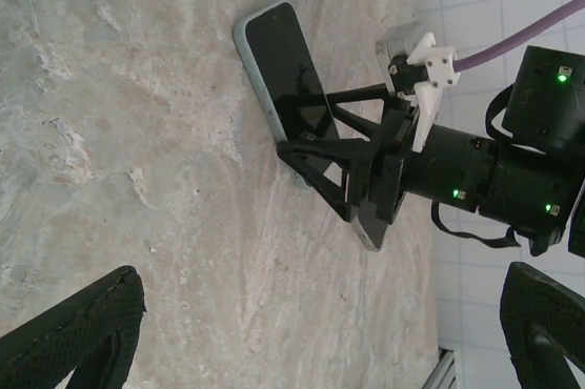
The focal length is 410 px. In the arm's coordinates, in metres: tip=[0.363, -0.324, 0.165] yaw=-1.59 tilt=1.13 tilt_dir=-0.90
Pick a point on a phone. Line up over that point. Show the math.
Phone: pixel (269, 40)
Where the gripper would land: (16, 247)
Gap right in the picture ≈ 0.151 m
Gap up in the picture ≈ 0.140 m
Picture right, in the arm's axes = (cos(yaw), sin(yaw)) = (cos(-1.59), sin(-1.59)) = (-0.019, -1.000)
Picture up, in the arm's axes = (-sin(yaw), cos(yaw)) = (1.000, -0.019)
Move = gap right × picture right + gap up × picture up = 0.151 × (-0.019, -1.000) + 0.140 × (1.000, -0.019) = (0.137, -0.154) m
Target = tip + move = (0.363, -0.324) + (0.137, -0.154) = (0.500, -0.478) m
Length of the move = √(0.137² + (-0.154)²) = 0.206 m
Lined up before the move (within 0.02 m)? 0.206 ≥ 0.02, so no
